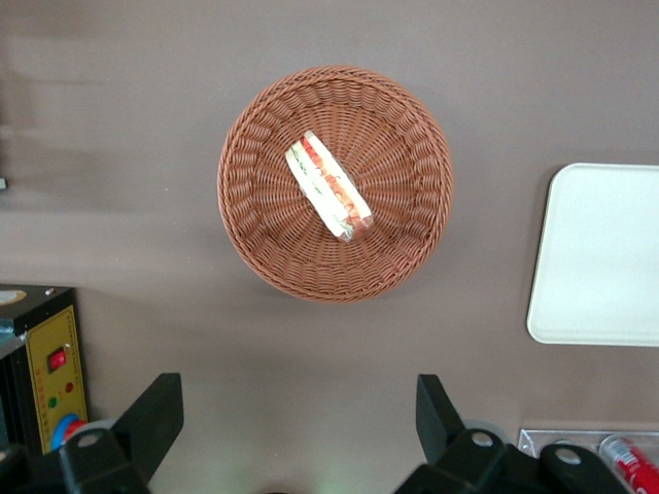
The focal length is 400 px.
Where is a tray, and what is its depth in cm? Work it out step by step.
Pixel: (597, 257)
Edges: (592, 344), (597, 164)
Size in the image = √((597 - 592)² + (344 - 164)²) = 180 px
True size ≈ 27.0 cm
Depth = focal length × true size / size in the image = 400 × 27.0 / 180 = 60.0 cm
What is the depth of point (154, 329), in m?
0.601
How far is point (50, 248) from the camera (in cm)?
56.9
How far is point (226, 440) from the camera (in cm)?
65.1
